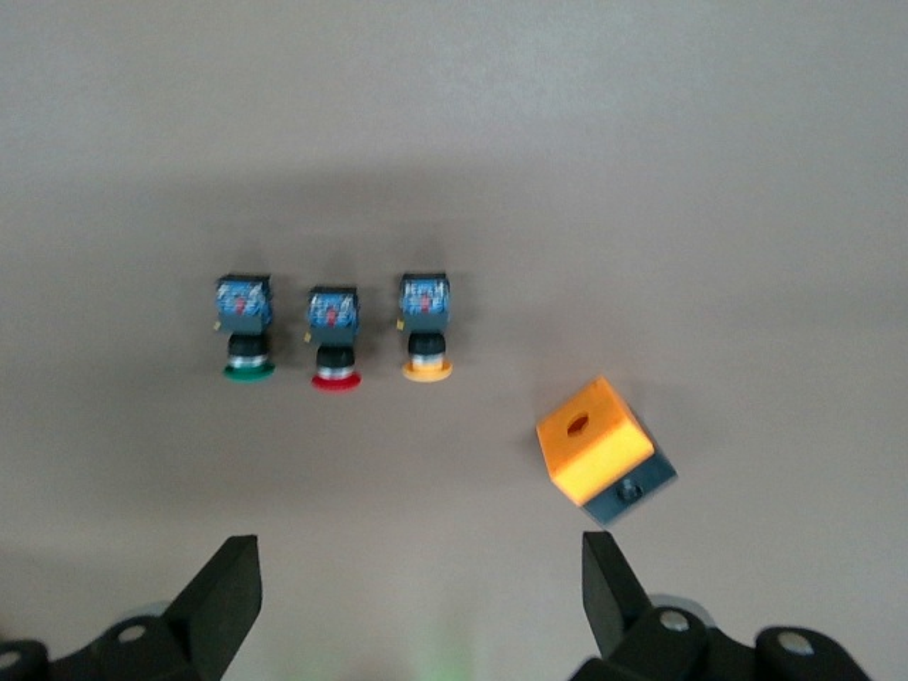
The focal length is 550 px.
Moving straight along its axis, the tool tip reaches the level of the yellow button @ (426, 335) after 10.3 inches.
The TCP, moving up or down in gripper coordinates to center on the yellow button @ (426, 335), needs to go 1.4 inches up.
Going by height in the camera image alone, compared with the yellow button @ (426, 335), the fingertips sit lower.
